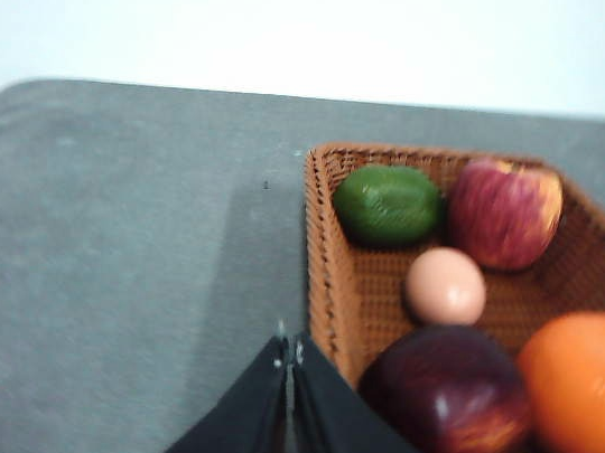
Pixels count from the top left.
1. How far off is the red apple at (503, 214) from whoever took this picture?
330 millimetres
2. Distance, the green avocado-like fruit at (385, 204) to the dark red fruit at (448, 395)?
173 millimetres
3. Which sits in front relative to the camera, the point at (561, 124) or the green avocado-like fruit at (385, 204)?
the green avocado-like fruit at (385, 204)
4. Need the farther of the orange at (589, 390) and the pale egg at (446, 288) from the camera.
the pale egg
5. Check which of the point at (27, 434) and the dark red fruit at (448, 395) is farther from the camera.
the point at (27, 434)
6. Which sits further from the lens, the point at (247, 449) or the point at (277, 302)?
the point at (277, 302)
